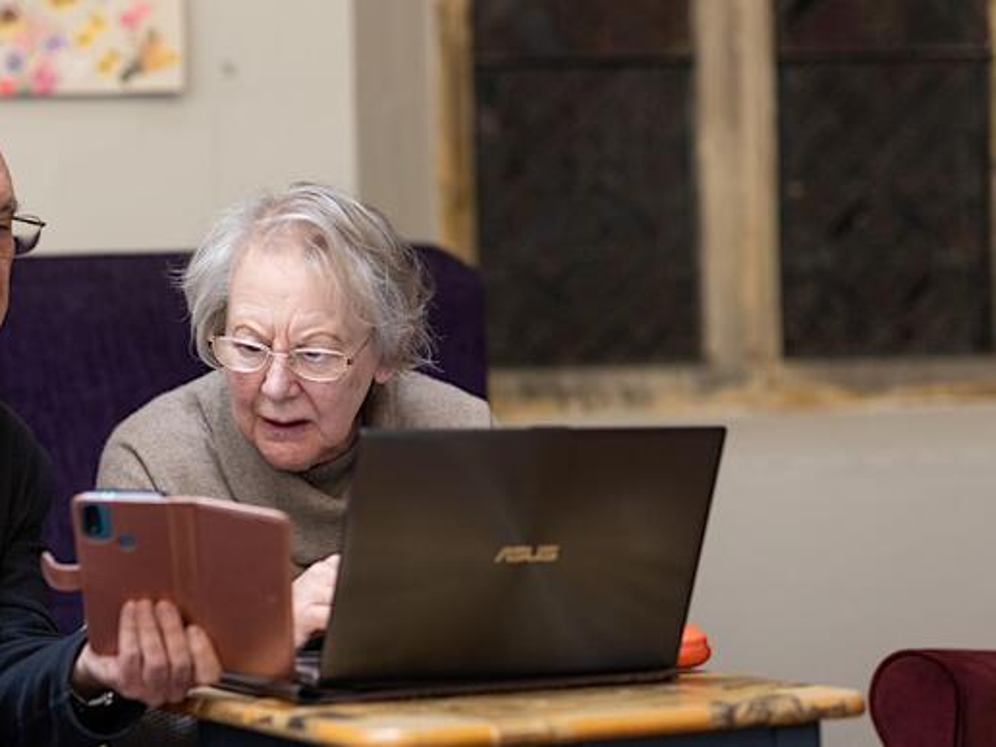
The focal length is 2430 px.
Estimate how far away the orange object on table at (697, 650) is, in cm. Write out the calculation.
Opposite edges: (691, 624), (691, 670)
True size ≈ 4.8 cm
Apparent size = 670 − 624 = 46 px
Depth = focal length × true size ÷ apparent size = 2430 × 4.8 ÷ 46 = 253.6 cm
